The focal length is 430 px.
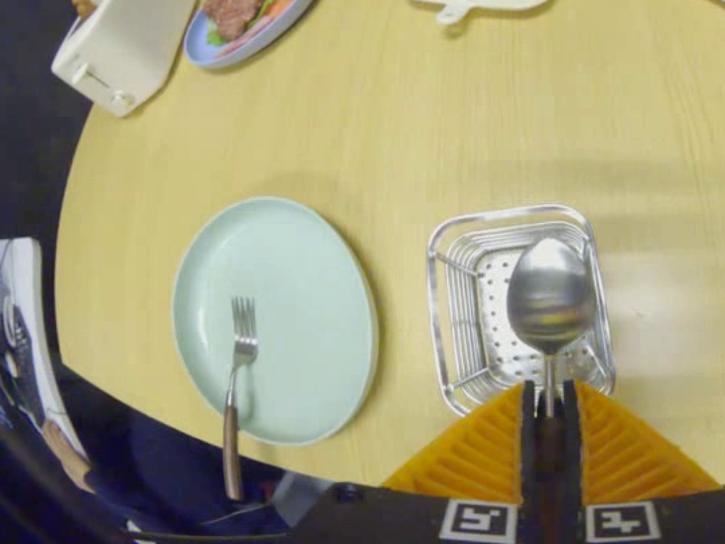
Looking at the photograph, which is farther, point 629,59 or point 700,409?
point 629,59

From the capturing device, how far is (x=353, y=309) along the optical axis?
12.15 inches

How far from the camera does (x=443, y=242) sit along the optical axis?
11.64 inches

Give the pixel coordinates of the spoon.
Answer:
[551,300]

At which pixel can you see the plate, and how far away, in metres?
[301,300], 0.333 metres

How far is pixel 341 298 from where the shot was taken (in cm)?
31.5

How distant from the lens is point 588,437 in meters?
0.101

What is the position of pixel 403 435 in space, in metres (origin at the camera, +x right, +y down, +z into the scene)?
(0.017, 0.136, 0.299)

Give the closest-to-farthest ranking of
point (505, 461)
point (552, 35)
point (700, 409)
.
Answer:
1. point (505, 461)
2. point (700, 409)
3. point (552, 35)

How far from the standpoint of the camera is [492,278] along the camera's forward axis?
264 mm

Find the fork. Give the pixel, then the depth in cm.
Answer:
(246,343), 35.5 cm

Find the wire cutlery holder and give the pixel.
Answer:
(461,320)

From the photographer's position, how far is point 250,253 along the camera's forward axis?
0.357 m

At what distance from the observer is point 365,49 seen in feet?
1.167

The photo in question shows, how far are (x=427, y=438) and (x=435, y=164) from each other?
22.7 centimetres

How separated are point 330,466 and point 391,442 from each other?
2.73 inches

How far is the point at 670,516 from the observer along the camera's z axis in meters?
0.056

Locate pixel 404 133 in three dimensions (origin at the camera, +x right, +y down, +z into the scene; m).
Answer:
(0.028, -0.121, 0.322)

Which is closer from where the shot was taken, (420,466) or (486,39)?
(420,466)

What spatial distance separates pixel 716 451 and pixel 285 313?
12.97 inches

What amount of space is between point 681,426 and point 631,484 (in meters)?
0.203
